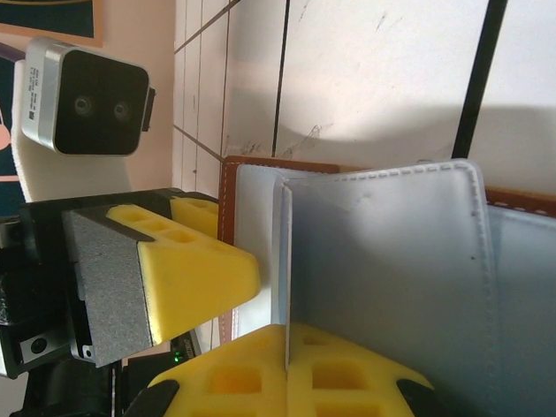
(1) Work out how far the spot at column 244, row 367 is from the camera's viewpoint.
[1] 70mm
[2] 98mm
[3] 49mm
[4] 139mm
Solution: [1] 70mm
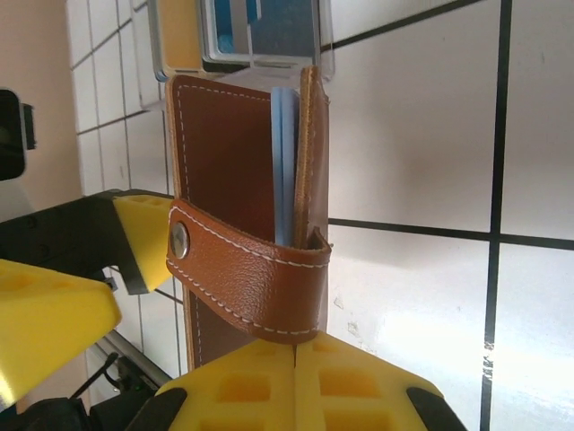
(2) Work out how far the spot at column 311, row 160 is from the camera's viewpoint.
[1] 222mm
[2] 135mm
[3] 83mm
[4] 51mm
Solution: [3] 83mm
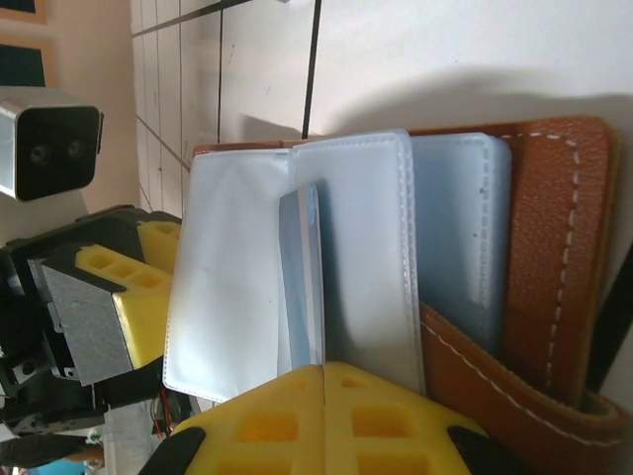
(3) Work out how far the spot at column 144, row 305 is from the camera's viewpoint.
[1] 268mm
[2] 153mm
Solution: [2] 153mm
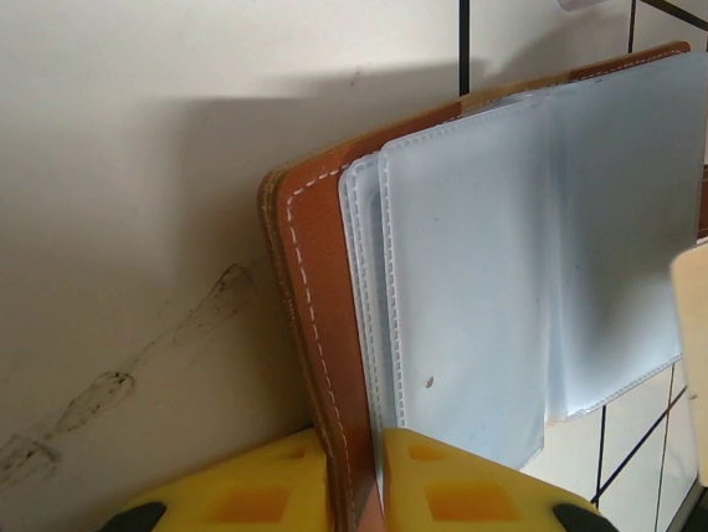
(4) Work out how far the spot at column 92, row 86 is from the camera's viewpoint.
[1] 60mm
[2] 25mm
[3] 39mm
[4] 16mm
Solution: [1] 60mm
